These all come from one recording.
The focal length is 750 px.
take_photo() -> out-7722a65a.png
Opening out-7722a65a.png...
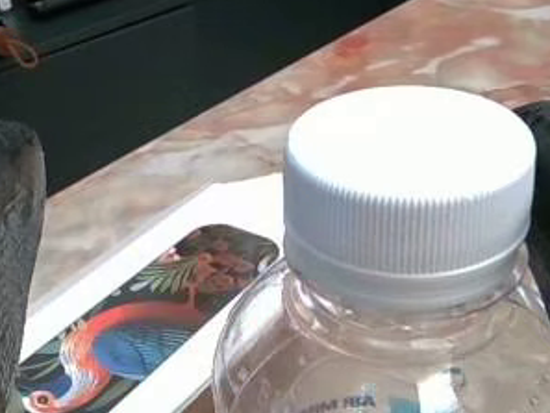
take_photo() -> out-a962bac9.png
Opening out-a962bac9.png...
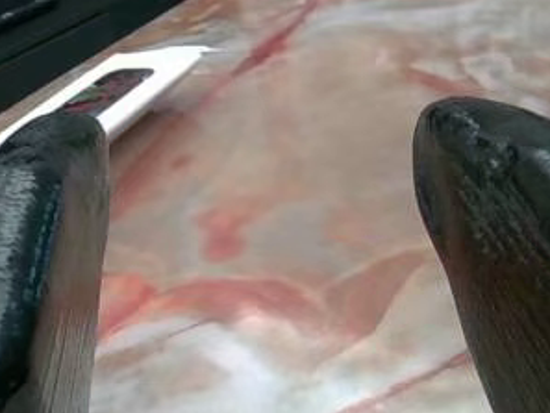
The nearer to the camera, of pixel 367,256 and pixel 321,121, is pixel 367,256.
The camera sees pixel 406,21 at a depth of 49 cm.
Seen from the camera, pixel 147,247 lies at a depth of 31 cm.
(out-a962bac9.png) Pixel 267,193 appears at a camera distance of 33 cm.
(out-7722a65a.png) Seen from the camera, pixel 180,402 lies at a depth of 19 cm.
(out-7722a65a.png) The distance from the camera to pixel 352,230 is 8 cm.
